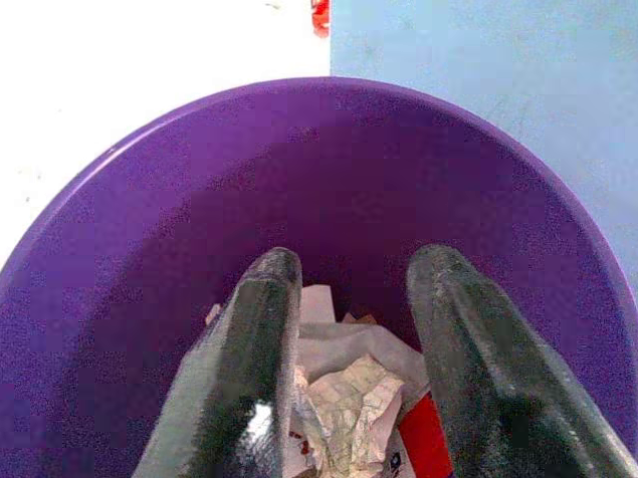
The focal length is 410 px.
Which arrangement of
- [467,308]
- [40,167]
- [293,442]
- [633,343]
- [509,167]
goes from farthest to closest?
[40,167] > [293,442] > [509,167] > [633,343] > [467,308]

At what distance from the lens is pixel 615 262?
0.570 feet

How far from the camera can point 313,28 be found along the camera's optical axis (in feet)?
3.93

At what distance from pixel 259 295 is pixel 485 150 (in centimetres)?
19.6

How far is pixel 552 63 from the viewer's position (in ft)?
0.80

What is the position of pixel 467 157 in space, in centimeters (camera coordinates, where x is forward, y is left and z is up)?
(23.8, -8.7, 4.8)

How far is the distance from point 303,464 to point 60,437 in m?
0.18

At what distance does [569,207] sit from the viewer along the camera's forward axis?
0.634ft

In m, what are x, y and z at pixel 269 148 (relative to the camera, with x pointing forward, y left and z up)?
(0.270, 0.033, 0.060)

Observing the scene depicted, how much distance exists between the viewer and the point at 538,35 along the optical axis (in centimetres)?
24.2

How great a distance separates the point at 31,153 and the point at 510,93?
1.24 metres

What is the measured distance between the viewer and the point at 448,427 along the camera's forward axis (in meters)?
0.07

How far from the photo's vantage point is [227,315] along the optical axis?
0.07 m

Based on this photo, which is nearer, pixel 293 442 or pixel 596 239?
pixel 596 239

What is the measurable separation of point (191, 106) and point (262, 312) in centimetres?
19.9

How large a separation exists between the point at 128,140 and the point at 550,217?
227 mm

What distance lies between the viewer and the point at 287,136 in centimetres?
26.5

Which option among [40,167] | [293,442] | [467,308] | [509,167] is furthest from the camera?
[40,167]

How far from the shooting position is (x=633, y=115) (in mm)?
224

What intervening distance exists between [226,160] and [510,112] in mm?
194

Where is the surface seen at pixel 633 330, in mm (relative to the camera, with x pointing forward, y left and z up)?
(159, -123, -36)

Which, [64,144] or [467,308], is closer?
[467,308]

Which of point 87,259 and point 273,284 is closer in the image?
point 273,284
